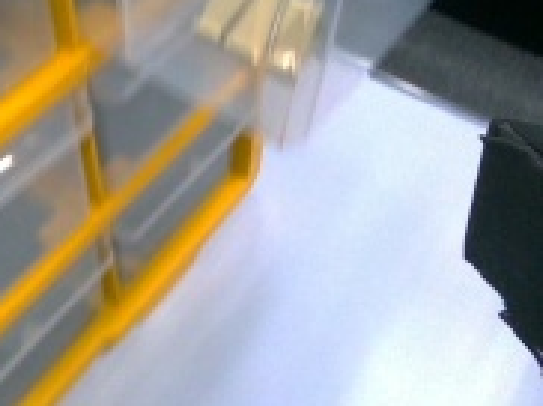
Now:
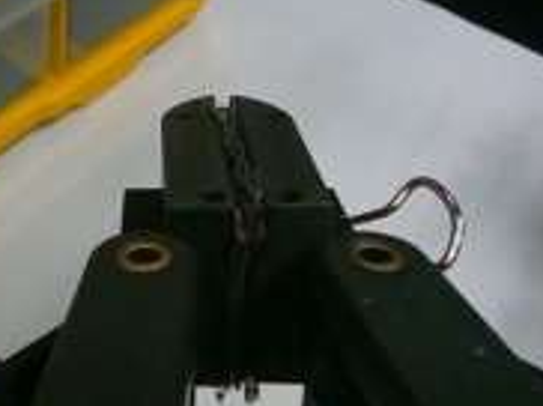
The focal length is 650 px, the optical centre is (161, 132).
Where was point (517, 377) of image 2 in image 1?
on the gripper
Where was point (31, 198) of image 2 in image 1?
out of view
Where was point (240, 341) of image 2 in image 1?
on the gripper
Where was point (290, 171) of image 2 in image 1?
on the gripper
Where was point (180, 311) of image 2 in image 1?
on the gripper
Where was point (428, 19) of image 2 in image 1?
hidden
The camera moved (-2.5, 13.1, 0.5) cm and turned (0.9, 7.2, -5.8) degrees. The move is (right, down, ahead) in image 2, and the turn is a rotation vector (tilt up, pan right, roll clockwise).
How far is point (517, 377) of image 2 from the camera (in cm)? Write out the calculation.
In image 1: it moves with the camera, so can't triangulate
Depth ~ 5.7 cm
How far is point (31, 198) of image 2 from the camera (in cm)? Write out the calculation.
In image 1: out of view, so can't triangulate
Depth ~ 33.7 cm
